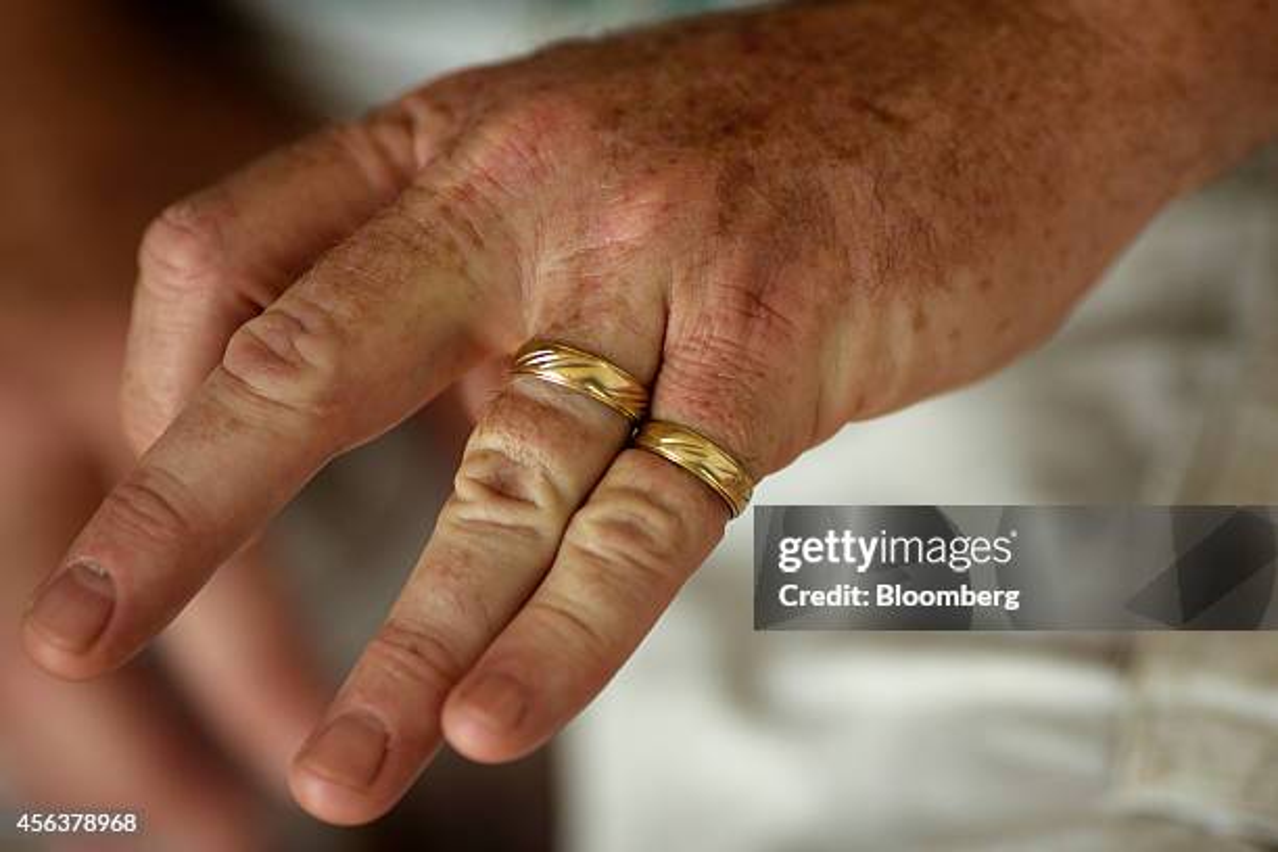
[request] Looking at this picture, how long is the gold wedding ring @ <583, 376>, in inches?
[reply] 0.9 inches
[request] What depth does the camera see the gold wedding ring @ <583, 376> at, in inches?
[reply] 13.3 inches
